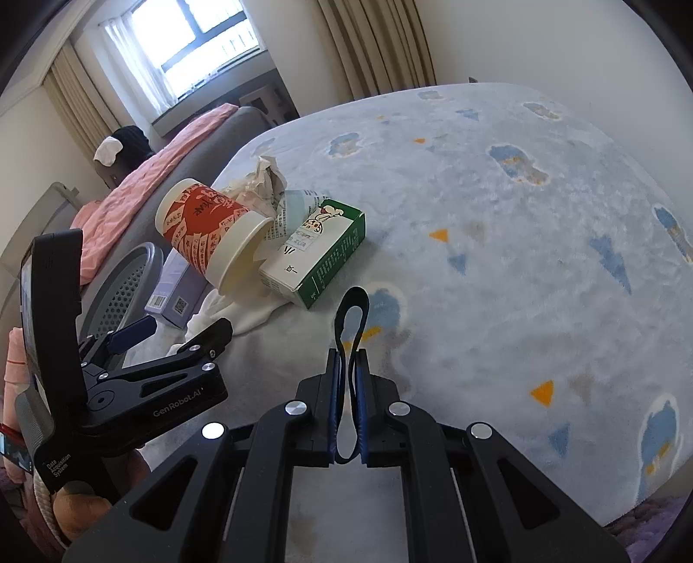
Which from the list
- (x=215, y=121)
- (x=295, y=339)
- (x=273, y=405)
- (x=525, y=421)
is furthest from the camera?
(x=215, y=121)

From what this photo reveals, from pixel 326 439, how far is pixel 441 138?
334mm

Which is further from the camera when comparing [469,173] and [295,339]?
[469,173]

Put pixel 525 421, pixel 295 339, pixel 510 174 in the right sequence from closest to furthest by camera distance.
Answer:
pixel 525 421 < pixel 295 339 < pixel 510 174

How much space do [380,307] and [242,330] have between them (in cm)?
10.6

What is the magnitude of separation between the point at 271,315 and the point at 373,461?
0.15 meters

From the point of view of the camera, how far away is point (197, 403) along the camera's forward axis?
108mm

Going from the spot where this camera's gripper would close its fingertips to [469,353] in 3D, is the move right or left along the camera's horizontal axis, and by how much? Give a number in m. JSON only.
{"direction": "right", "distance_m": 0.067}

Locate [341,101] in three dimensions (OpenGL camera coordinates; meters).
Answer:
(-0.046, 1.337, -1.549)

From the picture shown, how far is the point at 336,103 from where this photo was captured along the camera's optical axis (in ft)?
5.40

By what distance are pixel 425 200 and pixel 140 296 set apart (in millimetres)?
341

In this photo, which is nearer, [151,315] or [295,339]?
[295,339]

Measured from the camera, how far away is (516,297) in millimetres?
142

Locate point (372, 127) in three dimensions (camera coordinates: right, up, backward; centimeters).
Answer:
(3.7, 24.3, -34.7)

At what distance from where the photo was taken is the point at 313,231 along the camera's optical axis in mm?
187

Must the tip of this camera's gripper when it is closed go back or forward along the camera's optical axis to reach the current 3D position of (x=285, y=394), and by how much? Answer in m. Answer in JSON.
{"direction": "forward", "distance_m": 0.025}

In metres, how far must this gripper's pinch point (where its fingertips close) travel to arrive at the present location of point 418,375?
0.04

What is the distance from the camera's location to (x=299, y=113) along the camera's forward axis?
172.0 cm

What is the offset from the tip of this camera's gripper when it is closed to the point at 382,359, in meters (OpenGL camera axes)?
(0.019, -0.004, -0.021)

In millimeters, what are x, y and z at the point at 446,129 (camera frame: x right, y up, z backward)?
(131, 212, -288)

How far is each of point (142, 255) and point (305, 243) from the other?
386 millimetres

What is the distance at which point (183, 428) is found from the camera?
15.8cm

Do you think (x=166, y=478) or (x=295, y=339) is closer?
(x=166, y=478)

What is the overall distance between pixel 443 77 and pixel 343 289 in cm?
175.3

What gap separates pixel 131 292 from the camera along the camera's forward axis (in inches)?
16.08

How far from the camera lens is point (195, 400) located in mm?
107

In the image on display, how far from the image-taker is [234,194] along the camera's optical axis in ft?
0.72
